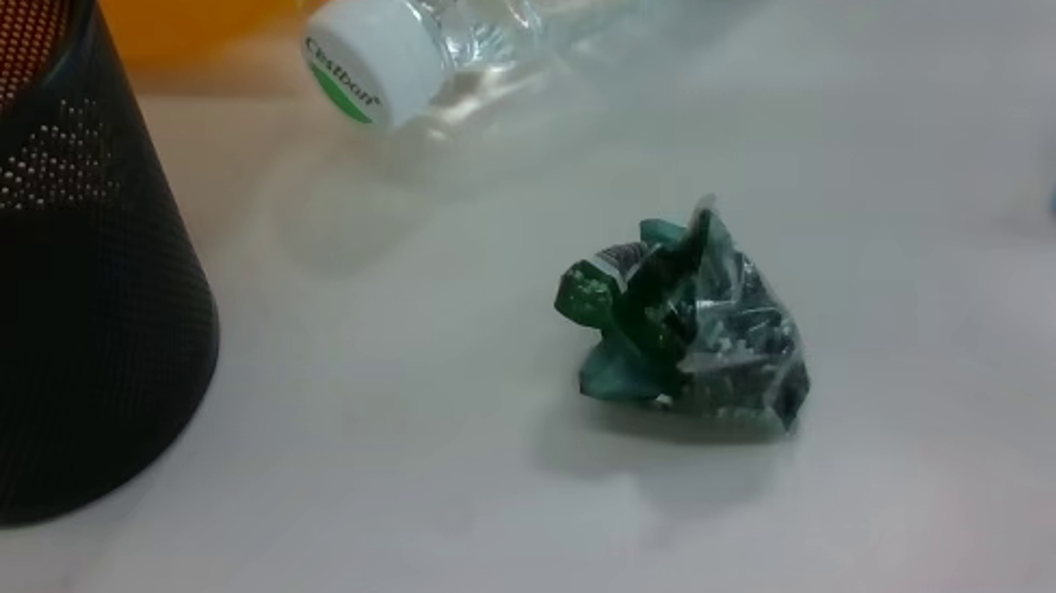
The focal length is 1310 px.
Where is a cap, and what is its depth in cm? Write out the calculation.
Position in the image: (375, 57)
Endpoints: (325, 88), (425, 28)
Apparent size = √((425 - 325)² + (88 - 28)²) = 117 px
Physical size ≈ 2.7 cm
Distance from the camera = focal length · physical size / apparent size = 1310 · 2.7 / 117 = 30.2 cm
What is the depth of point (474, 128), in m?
0.318
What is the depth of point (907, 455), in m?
0.248
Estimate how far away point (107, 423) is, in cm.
25.7
